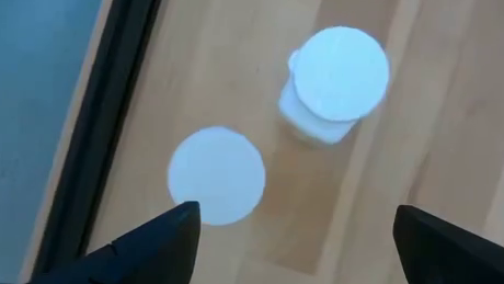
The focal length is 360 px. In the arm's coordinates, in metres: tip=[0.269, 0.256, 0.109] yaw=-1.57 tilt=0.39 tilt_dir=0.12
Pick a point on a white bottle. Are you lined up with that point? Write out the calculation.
White bottle: at (334, 89)
Where the gripper would land: (292, 195)
Error right in the image ≈ 0.015 m
Error up in the image ≈ 0.048 m
Image right, in the arm's axes = (cos(yaw), sin(yaw)) = (cos(-1.57), sin(-1.57)) = (0.001, -1.000)
Image up, in the arm's axes = (-sin(yaw), cos(yaw)) = (1.000, 0.001)
Move = error right × image right + error up × image up = 0.015 × (0.001, -1.000) + 0.048 × (1.000, 0.001) = (0.048, -0.015) m
Goal = tip + move = (0.269, 0.256) + (0.048, -0.015) = (0.317, 0.241) m
Distance to move = √(0.048² + (-0.015)²) = 0.050 m
Lined up (within 0.02 m)? 0.050 ≥ 0.02, so no
